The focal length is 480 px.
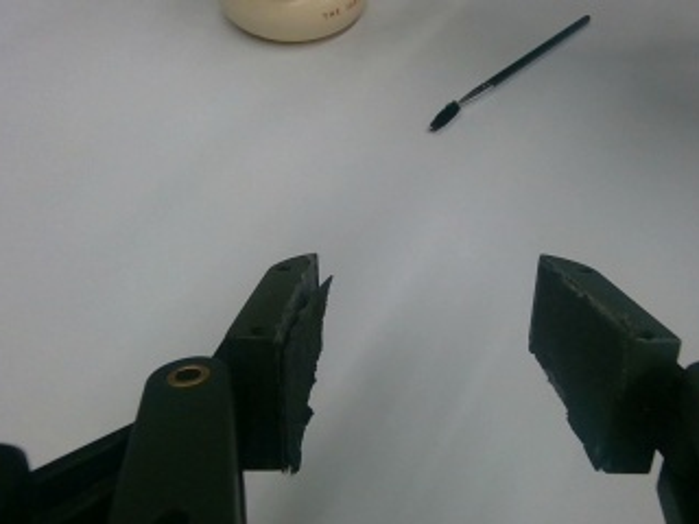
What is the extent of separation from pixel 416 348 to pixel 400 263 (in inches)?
1.72

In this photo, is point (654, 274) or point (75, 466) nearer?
point (75, 466)

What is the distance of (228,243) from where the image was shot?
0.238 meters

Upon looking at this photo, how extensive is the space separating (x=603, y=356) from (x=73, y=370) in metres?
0.208

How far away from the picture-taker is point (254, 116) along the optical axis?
28.2cm

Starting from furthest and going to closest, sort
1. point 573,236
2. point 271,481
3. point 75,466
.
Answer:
point 573,236, point 271,481, point 75,466

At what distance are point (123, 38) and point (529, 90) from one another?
26.7 cm

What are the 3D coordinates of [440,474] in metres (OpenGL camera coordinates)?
(0.035, -0.082, -0.181)

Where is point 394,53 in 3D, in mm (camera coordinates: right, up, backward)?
(30, 138, -311)

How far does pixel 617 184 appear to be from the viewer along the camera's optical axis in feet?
0.828

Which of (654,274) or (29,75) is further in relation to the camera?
(29,75)

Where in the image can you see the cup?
[295, 12]

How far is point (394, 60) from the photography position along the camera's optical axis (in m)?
0.308

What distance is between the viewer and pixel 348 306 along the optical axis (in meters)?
0.219

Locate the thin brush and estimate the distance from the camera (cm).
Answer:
[510, 73], 29.6 cm

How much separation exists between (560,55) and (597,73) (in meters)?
0.027

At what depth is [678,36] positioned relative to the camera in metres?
0.318

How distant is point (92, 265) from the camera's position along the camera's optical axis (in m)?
0.234

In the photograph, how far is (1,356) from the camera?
211mm
